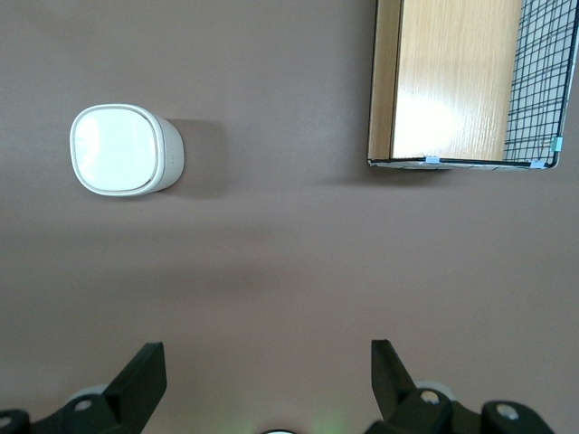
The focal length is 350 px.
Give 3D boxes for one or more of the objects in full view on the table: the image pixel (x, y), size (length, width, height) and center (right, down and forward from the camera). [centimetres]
- white plastic container: [117, 149], [13.0, 12.8, 13.7], [-24.4, -10.4, 56.2] cm

